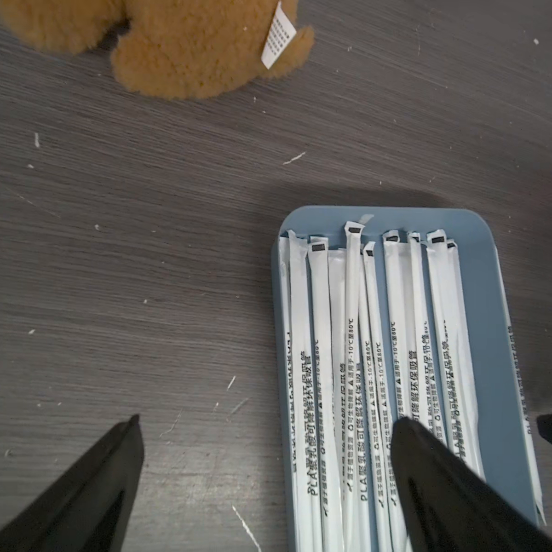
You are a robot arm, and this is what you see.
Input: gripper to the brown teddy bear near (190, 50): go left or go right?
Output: Easy: left.
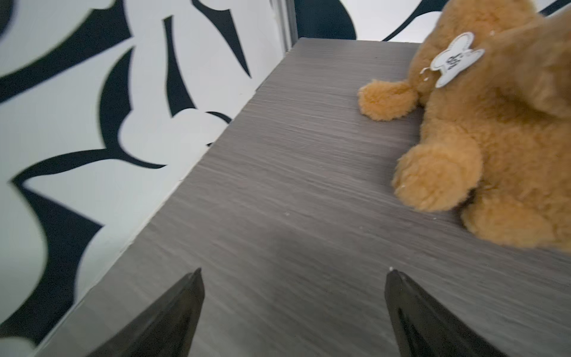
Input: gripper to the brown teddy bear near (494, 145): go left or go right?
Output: Easy: right.
